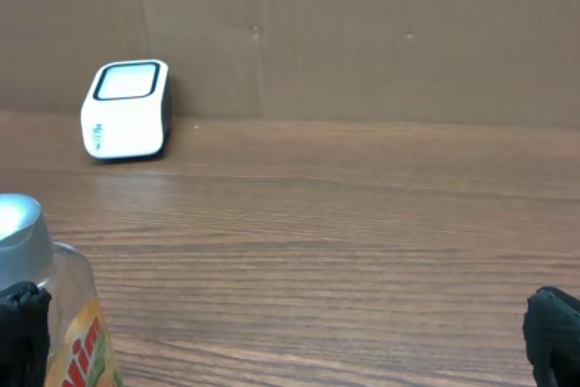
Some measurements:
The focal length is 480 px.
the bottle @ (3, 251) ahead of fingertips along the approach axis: 6 cm
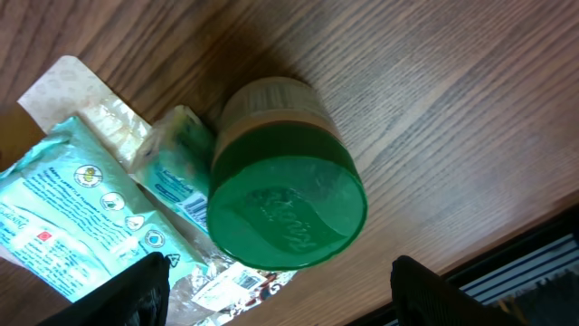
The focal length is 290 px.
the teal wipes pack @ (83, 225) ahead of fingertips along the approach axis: 7 cm
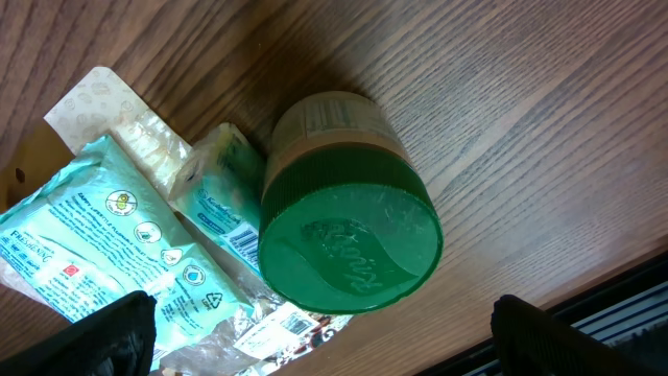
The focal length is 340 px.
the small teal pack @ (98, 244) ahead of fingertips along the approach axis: 7 cm
